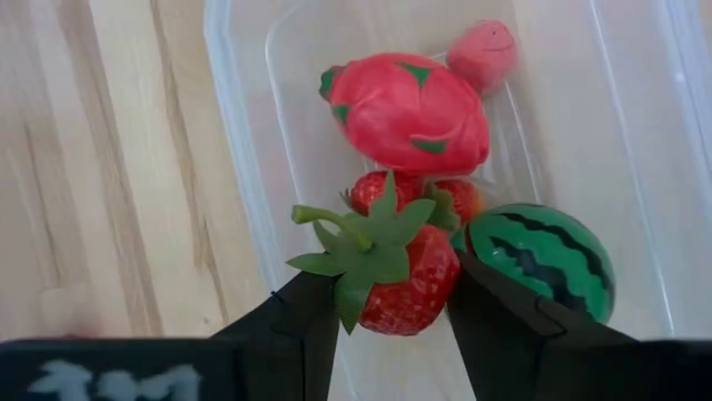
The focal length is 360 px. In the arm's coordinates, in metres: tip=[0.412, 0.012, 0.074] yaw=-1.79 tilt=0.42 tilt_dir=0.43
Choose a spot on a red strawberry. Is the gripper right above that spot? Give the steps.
Red strawberry: at (406, 280)
Where the gripper would land: (392, 264)
Error right in the picture ≈ 0.007 m
Error up in the picture ≈ 0.002 m
Picture right, in the arm's axes = (cos(yaw), sin(yaw)) = (cos(-1.79), sin(-1.79)) = (-0.217, -0.976)
Picture up, in the arm's axes = (-sin(yaw), cos(yaw)) = (0.976, -0.217)
Move = error right × picture right + error up × picture up = 0.007 × (-0.217, -0.976) + 0.002 × (0.976, -0.217) = (0.000, -0.007) m
New position = tip + move = (0.412, 0.012) + (0.000, -0.007) = (0.412, 0.005) m
Length of the move = √(0.000² + (-0.007)²) = 0.007 m
Lined up (within 0.02 m)? 0.007 < 0.02, so yes
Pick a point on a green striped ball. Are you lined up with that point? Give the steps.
Green striped ball: at (540, 258)
Where the gripper would land: (392, 264)
Error right in the picture ≈ 0.045 m
Error up in the picture ≈ 0.001 m
Picture right, in the arm's axes = (cos(yaw), sin(yaw)) = (cos(-1.79), sin(-1.79)) = (-0.217, -0.976)
Picture up, in the arm's axes = (-sin(yaw), cos(yaw)) = (0.976, -0.217)
Move = error right × picture right + error up × picture up = 0.045 × (-0.217, -0.976) + 0.001 × (0.976, -0.217) = (-0.009, -0.044) m
New position = tip + move = (0.412, 0.012) + (-0.009, -0.044) = (0.403, -0.032) m
Length of the move = √((-0.009)² + (-0.044)²) = 0.045 m
Lined up (within 0.02 m)? 0.045 ≥ 0.02, so no
